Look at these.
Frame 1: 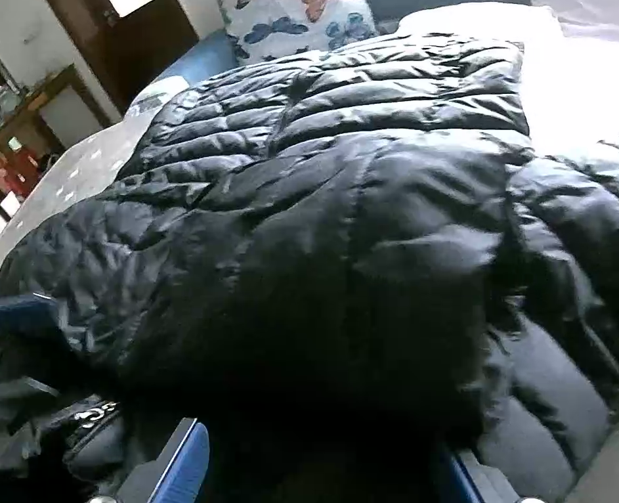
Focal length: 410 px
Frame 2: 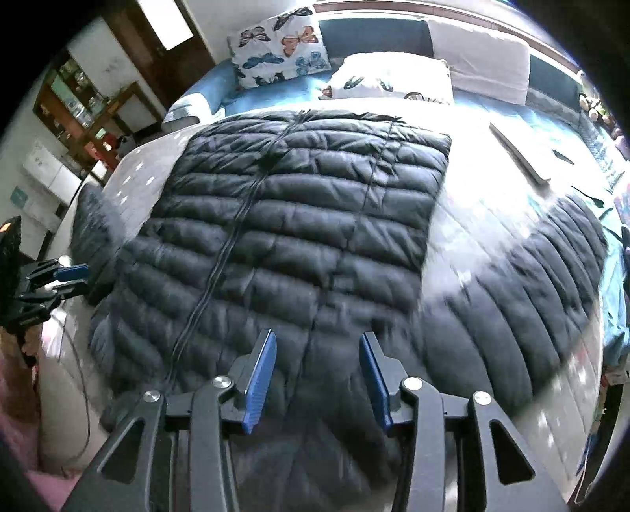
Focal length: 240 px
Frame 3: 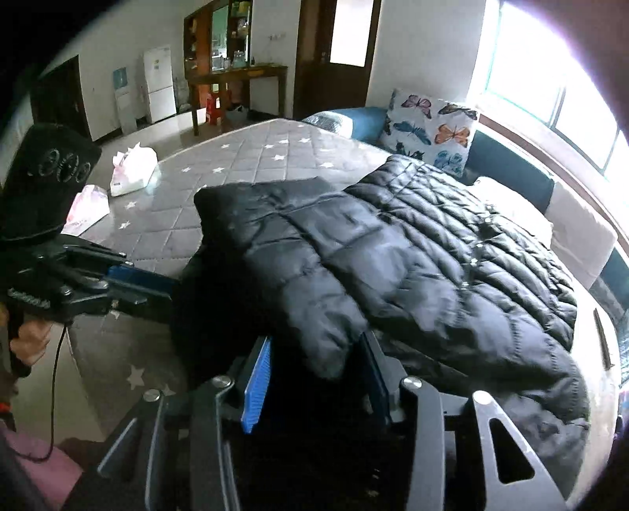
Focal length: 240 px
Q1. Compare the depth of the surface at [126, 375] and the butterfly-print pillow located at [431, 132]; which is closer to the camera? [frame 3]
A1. the surface at [126, 375]

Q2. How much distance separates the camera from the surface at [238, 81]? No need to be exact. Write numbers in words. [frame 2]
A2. one hundred twenty-one centimetres

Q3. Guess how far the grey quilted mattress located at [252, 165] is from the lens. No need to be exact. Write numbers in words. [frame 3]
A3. forty-three centimetres

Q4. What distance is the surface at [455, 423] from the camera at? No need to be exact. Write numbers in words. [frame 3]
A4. six centimetres

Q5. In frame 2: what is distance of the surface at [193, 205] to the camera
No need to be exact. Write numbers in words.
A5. twenty-nine centimetres

